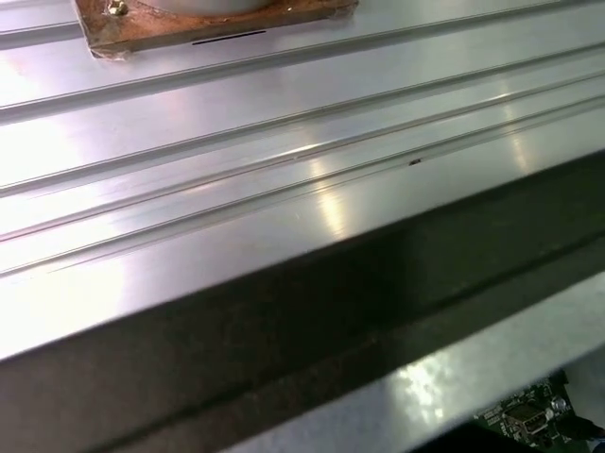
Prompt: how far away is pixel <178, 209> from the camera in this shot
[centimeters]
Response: It's 19.8 centimeters away.

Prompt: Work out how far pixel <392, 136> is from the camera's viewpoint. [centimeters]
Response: It's 23.3 centimeters away.

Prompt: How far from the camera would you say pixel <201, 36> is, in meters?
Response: 0.210 meters from the camera.

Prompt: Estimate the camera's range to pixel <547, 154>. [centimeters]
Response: Roughly 25.8 centimeters.

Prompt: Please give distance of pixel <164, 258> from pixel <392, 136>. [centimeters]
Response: roughly 15.2 centimeters

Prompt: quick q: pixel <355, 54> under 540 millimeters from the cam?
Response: Yep

